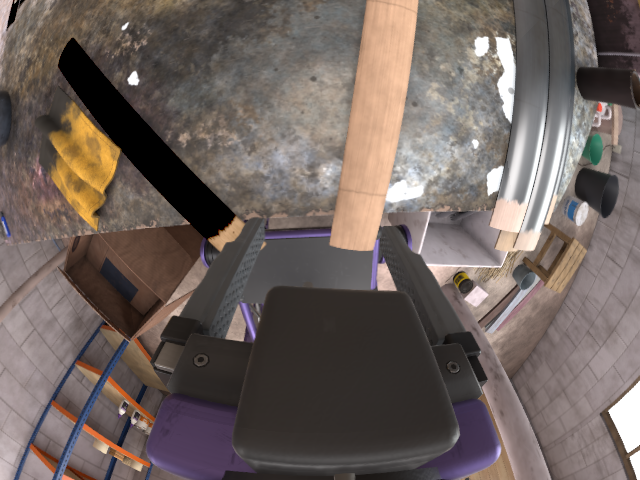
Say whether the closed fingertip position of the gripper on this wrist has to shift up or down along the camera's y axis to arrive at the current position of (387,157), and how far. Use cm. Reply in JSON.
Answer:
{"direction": "up", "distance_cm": 8.0}

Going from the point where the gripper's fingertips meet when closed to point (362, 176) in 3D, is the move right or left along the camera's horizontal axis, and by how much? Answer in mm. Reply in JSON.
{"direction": "right", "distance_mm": 42}

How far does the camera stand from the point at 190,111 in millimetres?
219

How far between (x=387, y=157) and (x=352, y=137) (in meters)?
0.042

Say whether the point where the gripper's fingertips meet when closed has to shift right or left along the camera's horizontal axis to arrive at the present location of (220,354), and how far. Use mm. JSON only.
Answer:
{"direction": "left", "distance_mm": 28}

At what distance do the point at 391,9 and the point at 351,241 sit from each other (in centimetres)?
26.4

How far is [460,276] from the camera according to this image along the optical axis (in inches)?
45.53

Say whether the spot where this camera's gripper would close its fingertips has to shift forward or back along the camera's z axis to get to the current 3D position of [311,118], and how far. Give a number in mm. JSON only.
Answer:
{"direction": "forward", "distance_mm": 59}

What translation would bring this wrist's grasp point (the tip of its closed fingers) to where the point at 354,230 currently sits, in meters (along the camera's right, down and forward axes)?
(0.037, -0.005, 0.108)

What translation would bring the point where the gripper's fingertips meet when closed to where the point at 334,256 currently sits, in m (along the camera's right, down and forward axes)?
(0.026, 0.038, 0.318)

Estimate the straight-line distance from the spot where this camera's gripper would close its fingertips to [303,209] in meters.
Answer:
0.112

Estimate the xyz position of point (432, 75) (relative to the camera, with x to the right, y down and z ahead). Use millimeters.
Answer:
(118, -173, 200)

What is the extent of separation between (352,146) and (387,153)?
0.037 meters

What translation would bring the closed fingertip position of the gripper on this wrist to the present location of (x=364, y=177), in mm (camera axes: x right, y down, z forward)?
(44, -60, 79)

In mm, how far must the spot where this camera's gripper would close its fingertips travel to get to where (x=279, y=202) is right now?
118

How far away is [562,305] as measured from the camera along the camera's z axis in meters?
1.378

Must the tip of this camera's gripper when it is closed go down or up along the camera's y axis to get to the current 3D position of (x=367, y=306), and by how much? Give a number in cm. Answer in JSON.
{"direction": "down", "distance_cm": 1.8}

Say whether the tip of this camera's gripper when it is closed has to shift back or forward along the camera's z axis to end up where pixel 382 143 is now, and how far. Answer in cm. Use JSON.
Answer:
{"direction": "forward", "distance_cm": 6.2}

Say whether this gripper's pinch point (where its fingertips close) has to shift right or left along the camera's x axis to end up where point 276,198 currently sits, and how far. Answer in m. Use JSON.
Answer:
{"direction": "left", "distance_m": 0.051}

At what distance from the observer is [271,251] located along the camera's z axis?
0.482 metres
